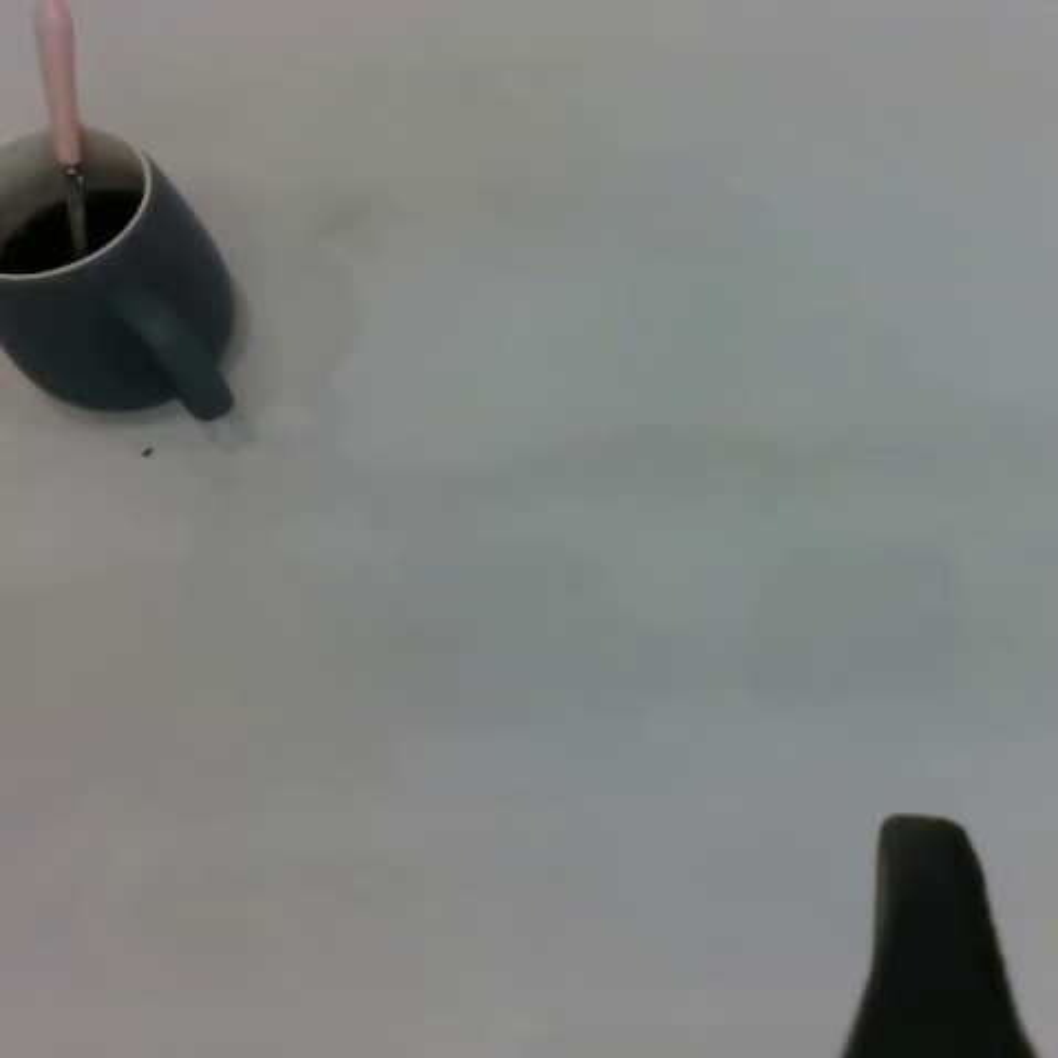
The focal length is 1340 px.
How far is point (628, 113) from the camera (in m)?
0.65
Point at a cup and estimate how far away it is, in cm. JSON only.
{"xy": [120, 330], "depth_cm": 51.2}
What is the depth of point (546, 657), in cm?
51.0
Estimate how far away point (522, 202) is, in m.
0.62
